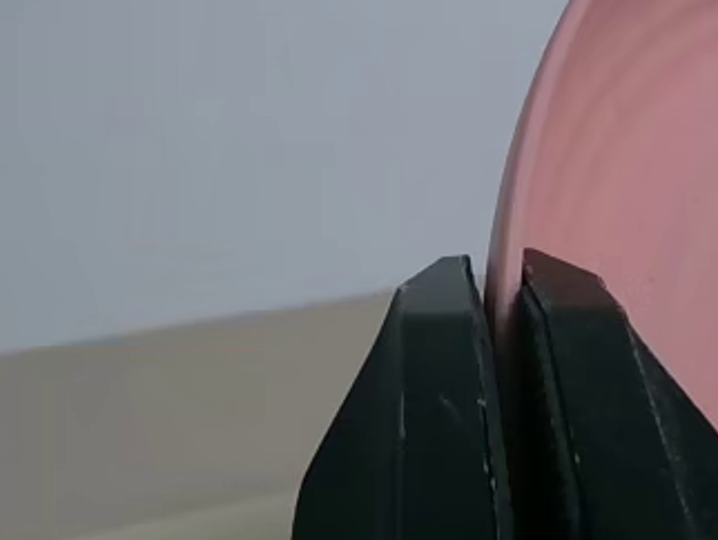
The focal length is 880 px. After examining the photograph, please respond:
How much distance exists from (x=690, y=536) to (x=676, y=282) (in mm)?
72

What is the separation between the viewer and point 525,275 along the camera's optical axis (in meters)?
0.086

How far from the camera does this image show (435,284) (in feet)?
0.270

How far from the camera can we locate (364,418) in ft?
0.230

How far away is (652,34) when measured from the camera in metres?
0.132

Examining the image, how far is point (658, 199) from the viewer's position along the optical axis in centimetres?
13.0

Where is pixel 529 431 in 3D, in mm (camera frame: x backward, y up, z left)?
(-76, -14, -15)

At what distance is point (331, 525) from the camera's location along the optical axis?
0.211ft

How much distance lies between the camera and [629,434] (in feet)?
0.222

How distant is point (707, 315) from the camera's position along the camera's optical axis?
12.8 centimetres

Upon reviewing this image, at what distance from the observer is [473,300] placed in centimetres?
8.0

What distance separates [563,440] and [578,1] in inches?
2.73

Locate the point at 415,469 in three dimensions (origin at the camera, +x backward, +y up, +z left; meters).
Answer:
(-0.065, -0.015, -0.004)

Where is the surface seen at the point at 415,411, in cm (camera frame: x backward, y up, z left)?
(-6.9, -1.1, -0.4)
